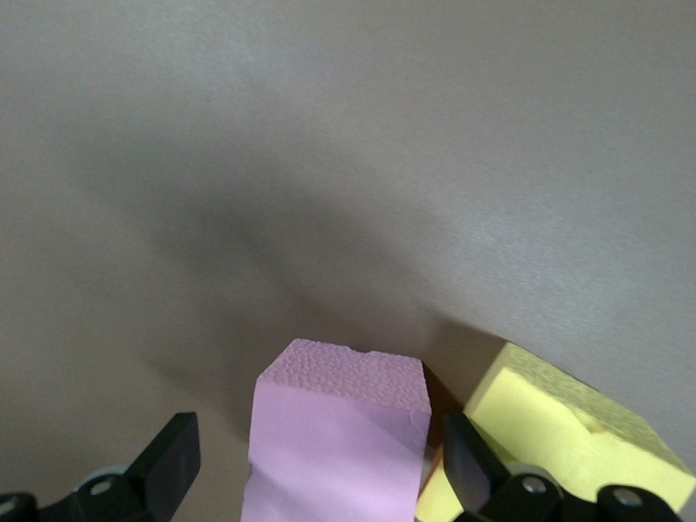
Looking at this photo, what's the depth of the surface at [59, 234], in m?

I'd estimate 0.208 m.

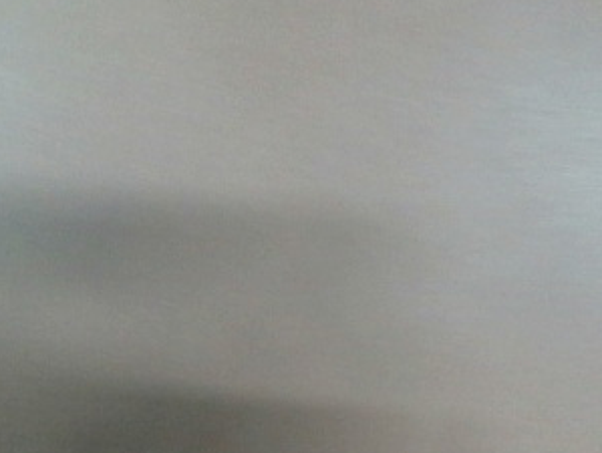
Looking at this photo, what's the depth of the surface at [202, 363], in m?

I'd estimate 0.297 m.

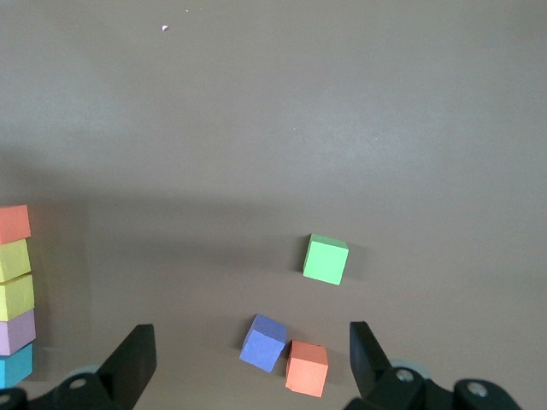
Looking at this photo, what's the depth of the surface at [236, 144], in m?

I'd estimate 0.560 m.

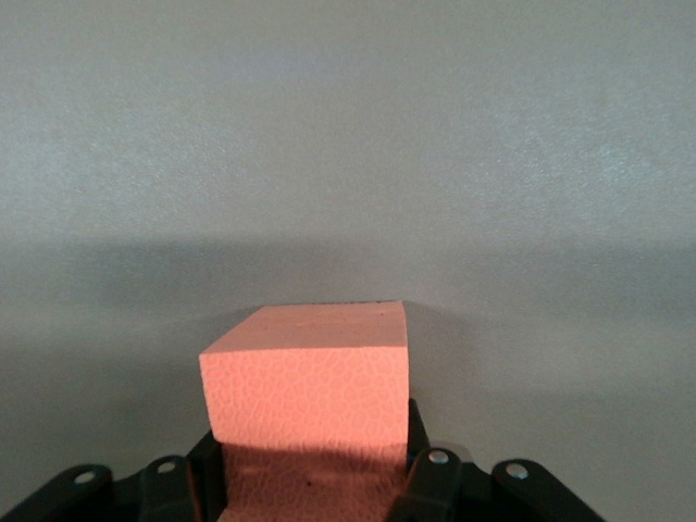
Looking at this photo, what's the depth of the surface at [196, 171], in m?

I'd estimate 0.177 m.

